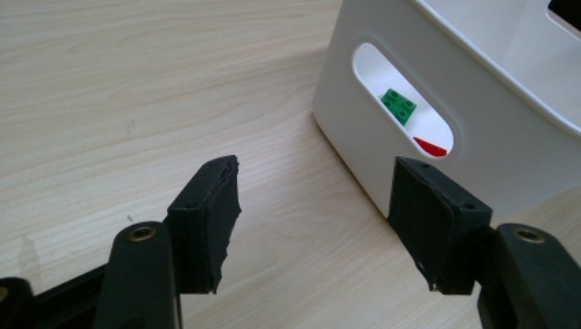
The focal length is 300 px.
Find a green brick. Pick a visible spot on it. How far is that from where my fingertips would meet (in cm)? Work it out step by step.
Where the fingertips would meet: pixel (315, 184), depth ≈ 11.4 cm
Green brick: pixel (398, 104), depth ≈ 29.1 cm
Forward = object depth - fingertip depth = 29.1 - 11.4 = 17.7 cm
Right of the fingertips ≈ 9.6 cm
Down from the fingertips ≈ -6.6 cm
Straight-line distance = sqrt(forward^2 + right^2 + down^2) = sqrt(17.7^2 + 9.6^2 + (-6.6)^2) = 21.2 cm
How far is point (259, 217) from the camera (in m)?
0.226
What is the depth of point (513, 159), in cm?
13.2
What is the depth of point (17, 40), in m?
0.271
